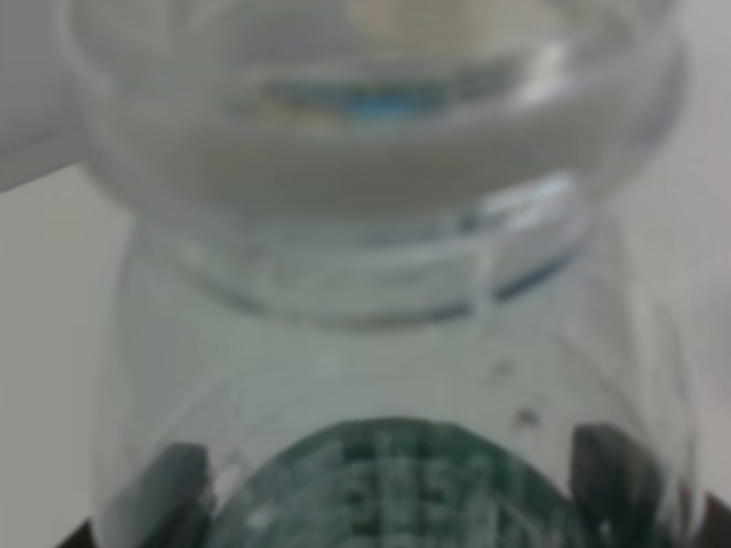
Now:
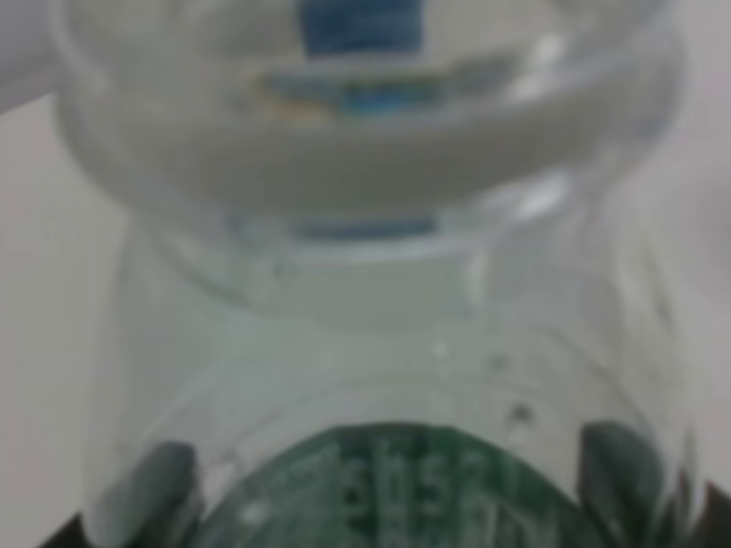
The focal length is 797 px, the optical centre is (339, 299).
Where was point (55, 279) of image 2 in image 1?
[140, 362]
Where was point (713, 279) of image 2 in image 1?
[699, 407]
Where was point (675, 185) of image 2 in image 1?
[675, 308]
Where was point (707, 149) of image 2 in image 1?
[708, 272]
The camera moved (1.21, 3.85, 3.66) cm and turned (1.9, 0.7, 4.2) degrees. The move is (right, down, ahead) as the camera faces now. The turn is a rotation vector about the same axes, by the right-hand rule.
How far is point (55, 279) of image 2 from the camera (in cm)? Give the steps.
Same point in image 1: (140, 362)
Lens distortion: small
Without the rotation = (140, 362) rotated by (-1.9, -0.7, -4.2) degrees = (135, 404)
Shift in y = 404 − 279 = 125 px
Pixels from centre = 404 − 299 = 105 px
Depth = (focal length × move down − pixels from centre × move ahead) / shift = (797 × 3.85 − 105 × 3.66) / 125 = (3068.45 − 384.3) / 125 = 2684.15 / 125 = 21.5 cm
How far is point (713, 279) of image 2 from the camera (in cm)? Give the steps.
Same point in image 1: (699, 407)
Lens distortion: small
Without the rotation = (699, 407) rotated by (-1.9, -0.7, -4.2) degrees = (697, 407)
Shift in y = 407 − 279 = 128 px
Pixels from centre = 407 − 299 = 108 px
Depth = (focal length × move down − pixels from centre × move ahead) / shift = (797 × 3.85 − 108 × 3.66) / 128 = (3068.45 − 395.28) / 128 = 2673.17 / 128 = 20.9 cm
